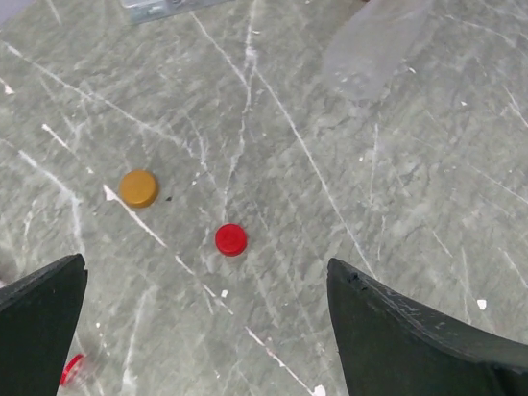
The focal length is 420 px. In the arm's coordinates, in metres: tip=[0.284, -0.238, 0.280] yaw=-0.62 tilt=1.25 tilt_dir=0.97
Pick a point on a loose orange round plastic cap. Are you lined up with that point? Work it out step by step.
Loose orange round plastic cap: pixel (138, 187)
Going straight down, the gripper lands at: (232, 334)
Error right in the picture ~ -0.099 m
Error up in the picture ~ 0.147 m
Picture right, in the arm's axes = (cos(yaw), sin(yaw)) = (cos(-0.62), sin(-0.62)) = (0.814, -0.581)
Picture up, in the arm's axes = (-sin(yaw), cos(yaw)) = (0.581, 0.814)
Move = error right * picture right + error up * picture up = -0.099 * (0.814, -0.581) + 0.147 * (0.581, 0.814) = (0.005, 0.177) m
Target = tip + move = (0.284, -0.238) + (0.005, 0.177) = (0.289, -0.061) m
Distance to move = sqrt(0.005**2 + 0.177**2) = 0.177 m
Lined up (within 0.02 m)? 0.177 >= 0.02, so no
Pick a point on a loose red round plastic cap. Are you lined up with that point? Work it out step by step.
Loose red round plastic cap: pixel (230, 239)
Going straight down, the gripper lands at: (232, 334)
Error right in the picture ~ -0.001 m
Error up in the picture ~ 0.090 m
Picture right, in the arm's axes = (cos(yaw), sin(yaw)) = (cos(-0.62), sin(-0.62)) = (0.814, -0.581)
Picture up, in the arm's axes = (-sin(yaw), cos(yaw)) = (0.581, 0.814)
Move = error right * picture right + error up * picture up = -0.001 * (0.814, -0.581) + 0.090 * (0.581, 0.814) = (0.051, 0.074) m
Target = tip + move = (0.284, -0.238) + (0.051, 0.074) = (0.335, -0.164) m
Distance to move = sqrt(0.051**2 + 0.074**2) = 0.090 m
Lined up (within 0.02 m)? 0.090 >= 0.02, so no
